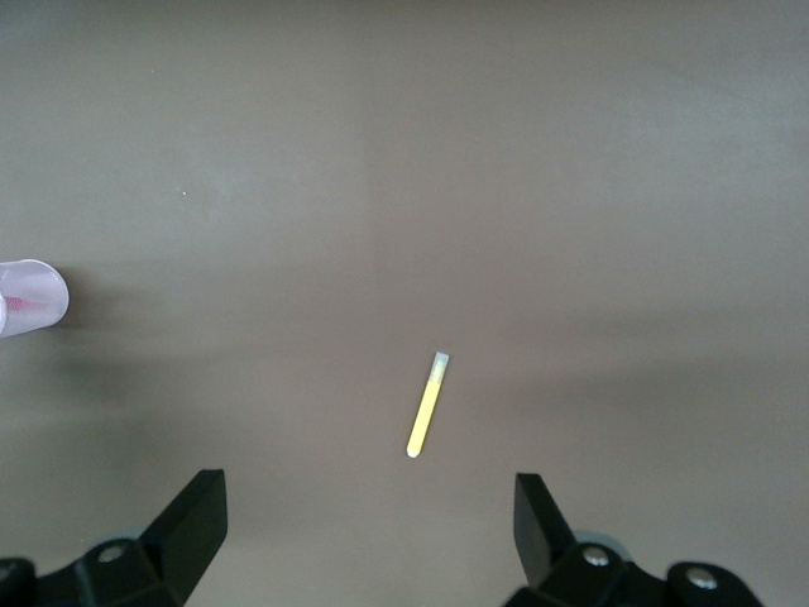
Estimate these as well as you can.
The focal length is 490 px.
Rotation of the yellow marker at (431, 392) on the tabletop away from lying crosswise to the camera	74 degrees
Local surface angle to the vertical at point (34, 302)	6 degrees
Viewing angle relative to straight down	9 degrees
